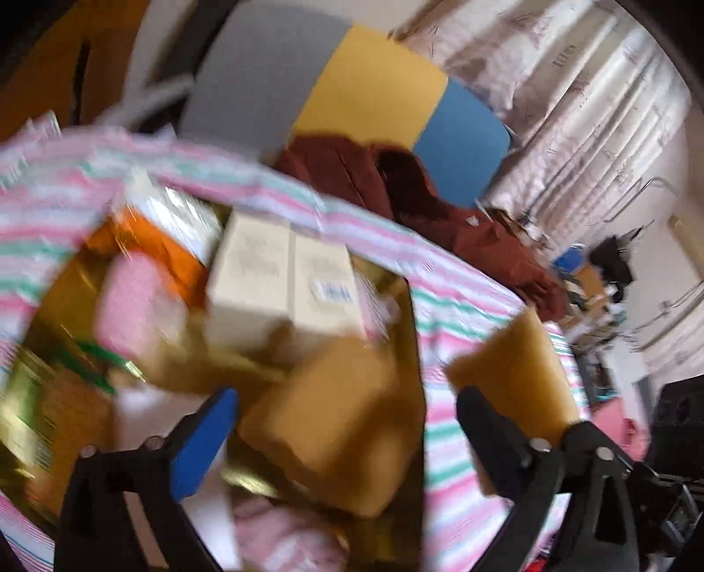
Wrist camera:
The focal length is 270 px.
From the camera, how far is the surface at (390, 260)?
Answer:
14.0 in
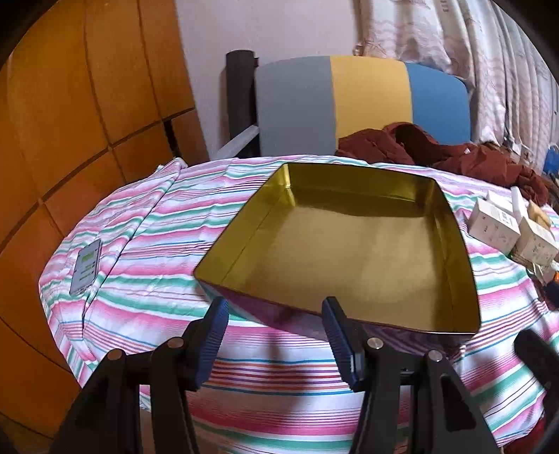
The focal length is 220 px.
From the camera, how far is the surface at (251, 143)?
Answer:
42.0 in
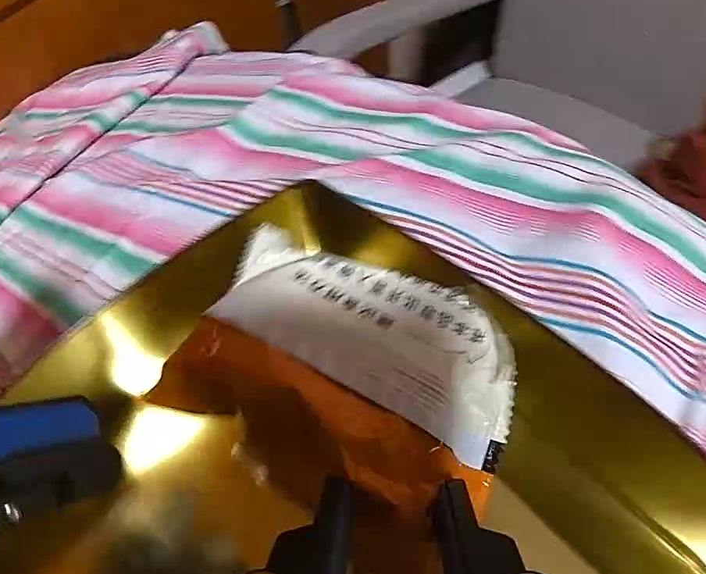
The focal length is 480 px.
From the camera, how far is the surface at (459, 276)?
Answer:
5.8 in
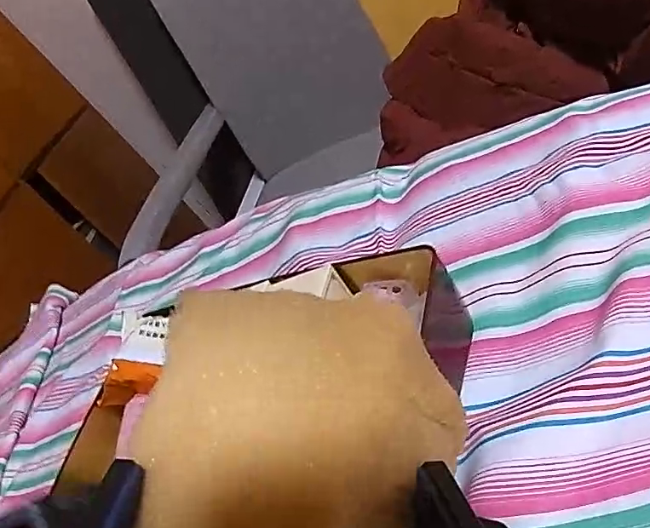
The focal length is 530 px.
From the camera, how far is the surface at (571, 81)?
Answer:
21.1 in
